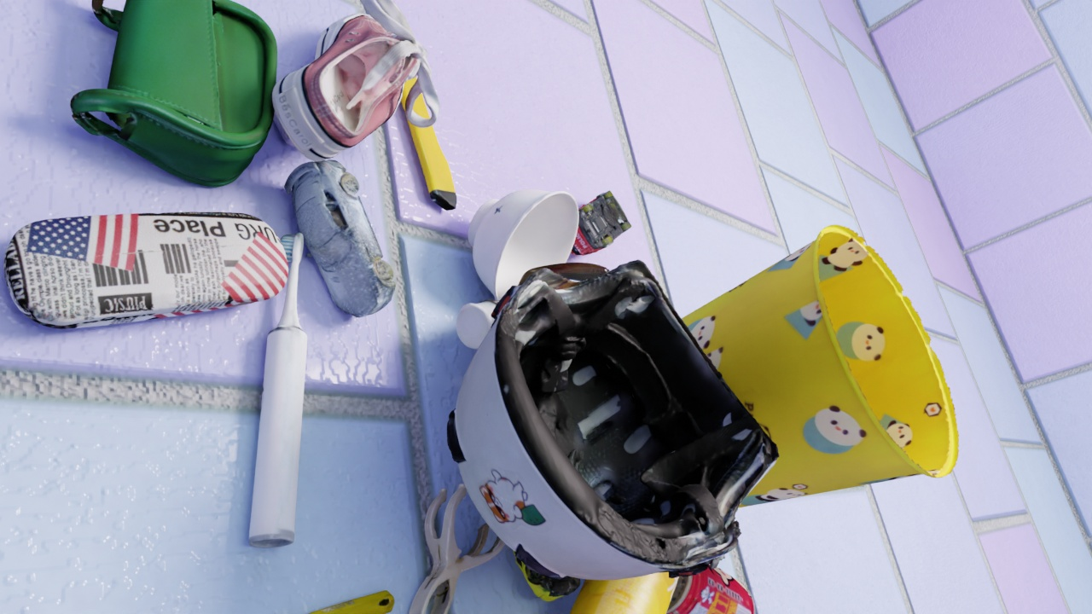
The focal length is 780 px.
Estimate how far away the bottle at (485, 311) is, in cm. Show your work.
Edges: (463, 343), (596, 264)
Real size across the line of sight: about 13.5 cm
Apparent size = sqrt((596 - 463)^2 + (343 - 264)^2) = 155 px
Distance from the camera = focal length * real size / apparent size = 780 * 13.5 / 155 = 67.9 cm
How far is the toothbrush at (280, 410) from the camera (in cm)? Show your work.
Edges: (294, 237), (270, 547)
Real size across the line of sight: about 20.5 cm
Apparent size = sqrt((294 - 270)^2 + (547 - 237)^2) = 311 px
Distance from the camera = focal length * real size / apparent size = 780 * 20.5 / 311 = 51.4 cm
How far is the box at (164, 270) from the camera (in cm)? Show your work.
Edges: (5, 275), (287, 256)
Real size across the line of sight: about 17.4 cm
Apparent size = sqrt((287 - 5)^2 + (275 - 256)^2) = 283 px
Distance from the camera = focal length * real size / apparent size = 780 * 17.4 / 283 = 48.0 cm
